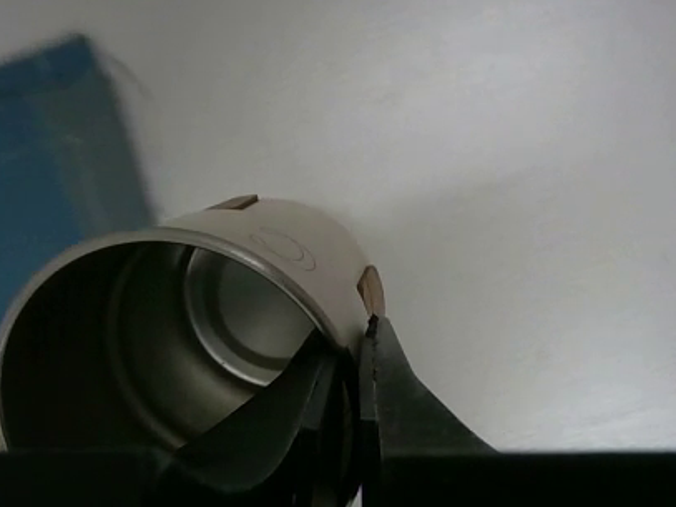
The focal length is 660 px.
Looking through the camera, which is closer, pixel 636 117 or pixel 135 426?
pixel 135 426

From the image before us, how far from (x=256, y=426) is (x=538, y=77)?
19.4 centimetres

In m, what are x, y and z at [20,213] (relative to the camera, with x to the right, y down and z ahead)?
(-0.123, -0.016, 0.263)

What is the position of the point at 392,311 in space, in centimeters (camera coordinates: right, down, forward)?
(2.2, 2.3, 25.5)

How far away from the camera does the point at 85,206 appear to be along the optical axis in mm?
260

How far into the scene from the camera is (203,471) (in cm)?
6.9

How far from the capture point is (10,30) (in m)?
0.26

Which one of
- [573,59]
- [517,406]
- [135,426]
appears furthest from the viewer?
[517,406]

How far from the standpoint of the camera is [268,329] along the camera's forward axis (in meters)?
0.19

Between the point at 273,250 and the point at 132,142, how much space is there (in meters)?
0.14

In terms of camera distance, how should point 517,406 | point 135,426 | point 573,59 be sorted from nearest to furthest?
point 135,426
point 573,59
point 517,406

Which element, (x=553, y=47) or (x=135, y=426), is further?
(x=553, y=47)

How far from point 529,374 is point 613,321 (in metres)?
0.04

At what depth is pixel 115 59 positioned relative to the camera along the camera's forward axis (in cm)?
25.2

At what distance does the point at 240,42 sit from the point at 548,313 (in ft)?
0.51

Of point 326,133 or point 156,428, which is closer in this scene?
point 156,428

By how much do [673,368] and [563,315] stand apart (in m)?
0.05

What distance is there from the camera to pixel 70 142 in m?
0.26

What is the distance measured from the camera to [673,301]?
0.24m

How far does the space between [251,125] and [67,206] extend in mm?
79

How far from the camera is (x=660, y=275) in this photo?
0.799 ft

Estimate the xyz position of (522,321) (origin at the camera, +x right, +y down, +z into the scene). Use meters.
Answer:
(0.072, 0.026, 0.251)

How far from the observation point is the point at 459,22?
237mm
